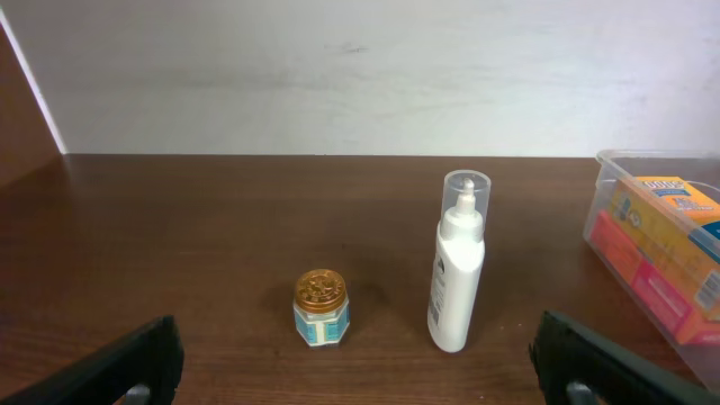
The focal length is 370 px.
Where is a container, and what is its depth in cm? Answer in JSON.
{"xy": [650, 234], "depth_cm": 31.4}
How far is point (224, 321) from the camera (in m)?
0.317
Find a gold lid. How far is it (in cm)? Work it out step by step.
Location: (321, 293)
Edge pixels: (295, 291), (345, 291)
Span in pixels = 345 - 295 = 50 px
Physical span ≈ 3.8 cm
Distance from the camera = focal length × physical span / span in pixels = 370 × 3.8 / 50 = 28.1 cm
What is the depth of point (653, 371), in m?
0.065
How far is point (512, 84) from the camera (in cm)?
56.5
